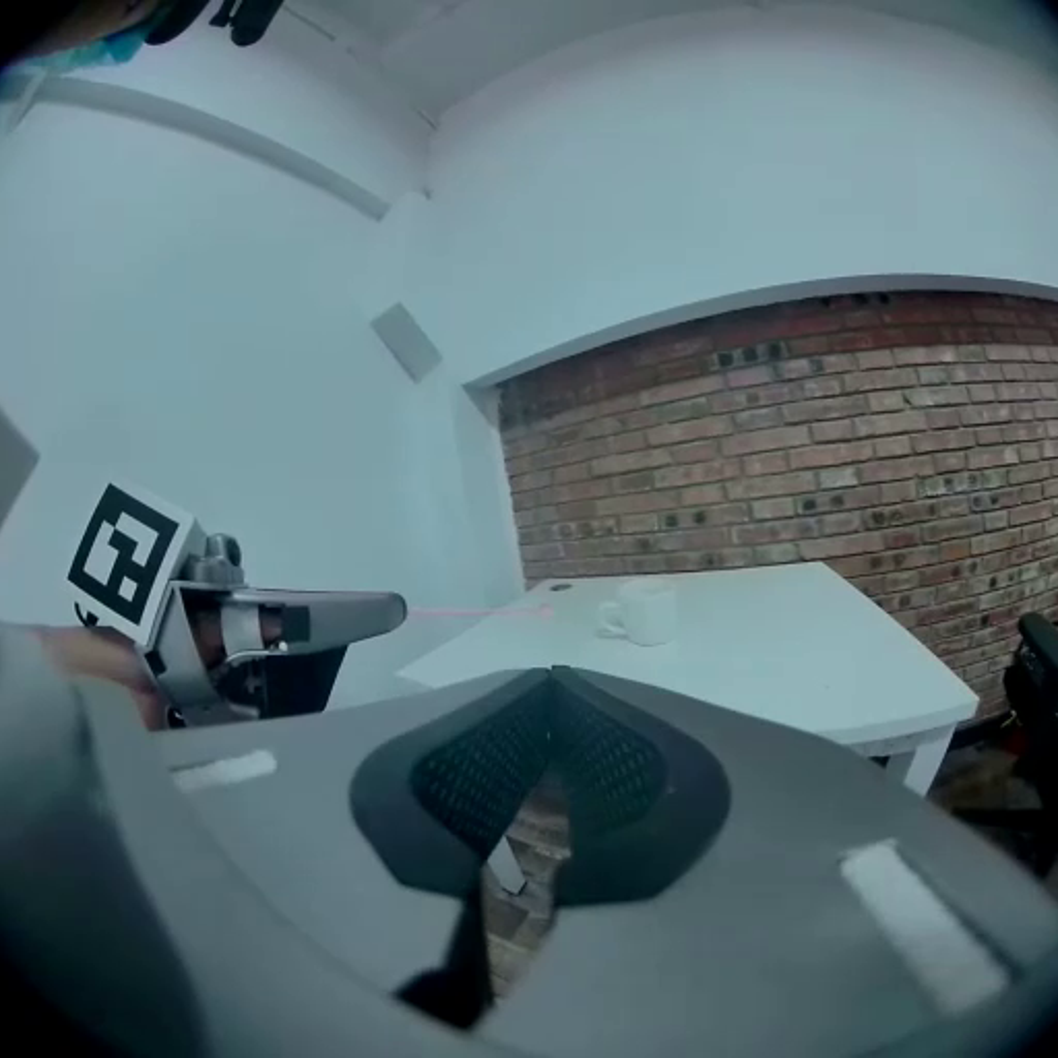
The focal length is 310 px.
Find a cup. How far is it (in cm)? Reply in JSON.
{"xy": [643, 614], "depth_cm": 47.6}
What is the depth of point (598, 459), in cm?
92.1
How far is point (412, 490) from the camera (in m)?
0.900
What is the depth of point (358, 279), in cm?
74.3
